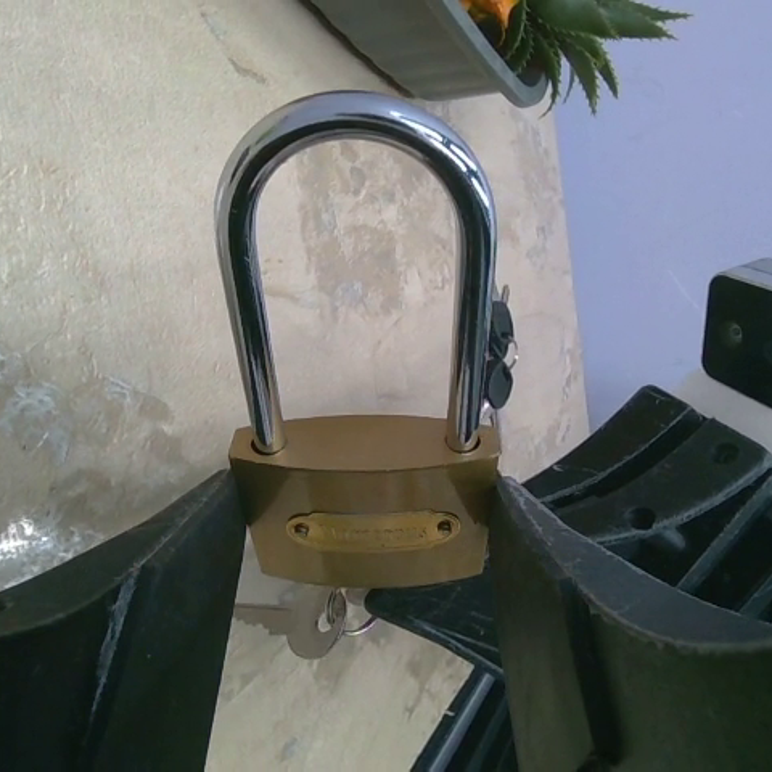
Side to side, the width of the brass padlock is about 0.045m.
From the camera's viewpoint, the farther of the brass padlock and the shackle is the brass padlock.
